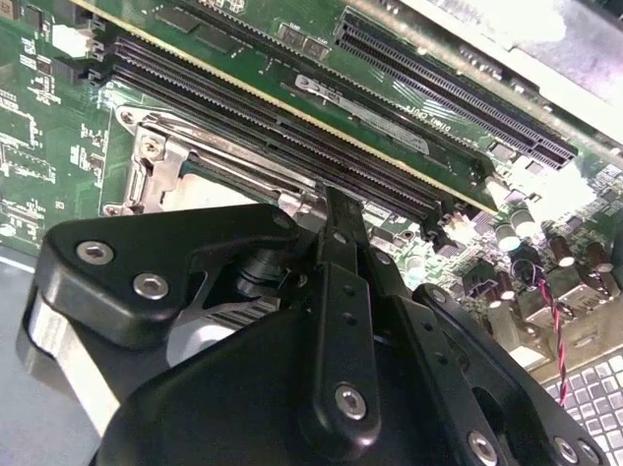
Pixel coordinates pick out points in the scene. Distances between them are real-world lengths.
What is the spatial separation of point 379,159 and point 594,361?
12.3cm

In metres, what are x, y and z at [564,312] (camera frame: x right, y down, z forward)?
(0.115, 0.036, 0.176)

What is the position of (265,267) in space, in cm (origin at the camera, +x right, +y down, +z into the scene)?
(-1.3, 1.0, 10.9)

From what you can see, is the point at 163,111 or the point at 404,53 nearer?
the point at 404,53

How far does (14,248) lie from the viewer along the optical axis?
0.218m

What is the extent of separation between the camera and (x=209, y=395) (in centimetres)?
6.2

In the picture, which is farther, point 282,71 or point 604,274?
point 604,274

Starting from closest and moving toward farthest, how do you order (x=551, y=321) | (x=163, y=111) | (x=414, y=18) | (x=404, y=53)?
(x=414, y=18) < (x=404, y=53) < (x=163, y=111) < (x=551, y=321)

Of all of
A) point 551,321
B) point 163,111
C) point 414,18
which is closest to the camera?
point 414,18

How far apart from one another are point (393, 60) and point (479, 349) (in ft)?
0.287

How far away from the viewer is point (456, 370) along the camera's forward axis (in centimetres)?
8.3

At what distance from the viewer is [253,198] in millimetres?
165

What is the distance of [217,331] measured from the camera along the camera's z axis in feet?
0.798

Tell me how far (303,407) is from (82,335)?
0.040 meters

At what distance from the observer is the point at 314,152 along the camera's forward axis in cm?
15.4

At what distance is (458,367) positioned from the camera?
8.4 centimetres

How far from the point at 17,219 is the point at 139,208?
81 mm

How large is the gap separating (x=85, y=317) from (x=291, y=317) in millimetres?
40

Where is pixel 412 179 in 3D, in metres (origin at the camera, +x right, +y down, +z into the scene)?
(0.040, -0.021, 0.153)

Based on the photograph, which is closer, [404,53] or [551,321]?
[404,53]

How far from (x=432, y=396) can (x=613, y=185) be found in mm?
128

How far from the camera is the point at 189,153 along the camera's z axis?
0.155 metres

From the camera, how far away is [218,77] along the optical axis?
13.7 centimetres
